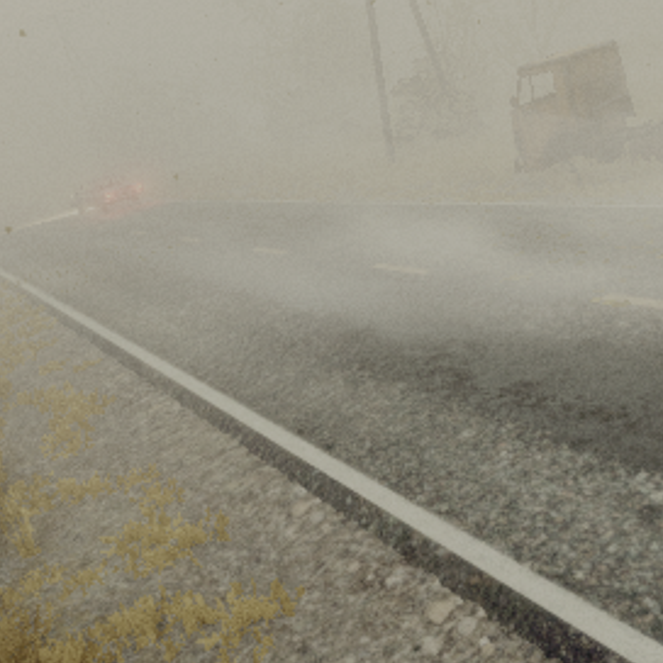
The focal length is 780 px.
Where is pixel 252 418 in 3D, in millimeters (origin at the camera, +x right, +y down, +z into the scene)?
(-770, 881, 8566)

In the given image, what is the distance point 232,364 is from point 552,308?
4190 millimetres

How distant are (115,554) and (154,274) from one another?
443 inches

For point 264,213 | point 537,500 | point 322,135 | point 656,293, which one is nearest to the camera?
point 537,500

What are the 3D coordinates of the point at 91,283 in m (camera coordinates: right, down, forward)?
(-5.35, -1.18, 19.06)

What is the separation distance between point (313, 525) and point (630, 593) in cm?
276

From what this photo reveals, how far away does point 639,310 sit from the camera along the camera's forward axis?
301 inches

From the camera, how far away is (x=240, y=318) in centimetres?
1225

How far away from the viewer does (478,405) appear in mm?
6955

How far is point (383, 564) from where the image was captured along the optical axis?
564 cm

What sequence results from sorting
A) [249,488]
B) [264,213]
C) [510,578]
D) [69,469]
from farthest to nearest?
[264,213] → [69,469] → [249,488] → [510,578]

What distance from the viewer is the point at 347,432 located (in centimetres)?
743

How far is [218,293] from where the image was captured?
46.5ft

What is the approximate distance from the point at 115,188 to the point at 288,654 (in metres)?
31.8

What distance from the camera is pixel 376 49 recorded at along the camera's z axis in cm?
2474

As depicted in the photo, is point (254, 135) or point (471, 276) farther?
point (254, 135)

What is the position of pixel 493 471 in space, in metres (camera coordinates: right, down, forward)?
(1.26, 1.06, 5.92)

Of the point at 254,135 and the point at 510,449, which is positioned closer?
the point at 510,449

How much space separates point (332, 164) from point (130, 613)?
74.7ft

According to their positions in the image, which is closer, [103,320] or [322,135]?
[103,320]

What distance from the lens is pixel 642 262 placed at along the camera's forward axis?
902cm

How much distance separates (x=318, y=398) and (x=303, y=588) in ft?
9.66
